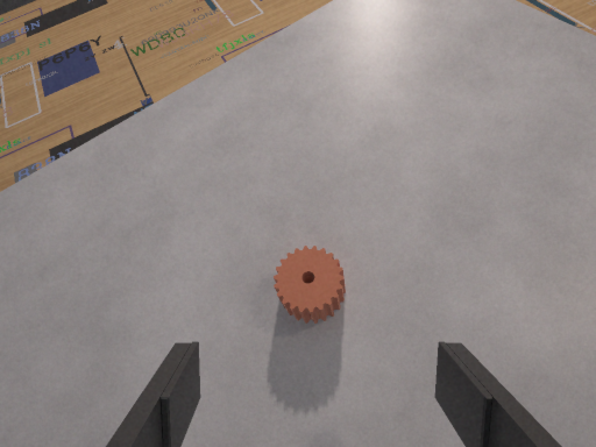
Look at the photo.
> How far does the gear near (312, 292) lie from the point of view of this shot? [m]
0.200
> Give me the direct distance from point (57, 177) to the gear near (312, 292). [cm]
23.5
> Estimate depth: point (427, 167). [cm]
25.5
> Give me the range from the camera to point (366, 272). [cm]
22.4
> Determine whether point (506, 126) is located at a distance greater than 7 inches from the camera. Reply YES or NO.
YES
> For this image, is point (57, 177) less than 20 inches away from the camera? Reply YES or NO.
YES
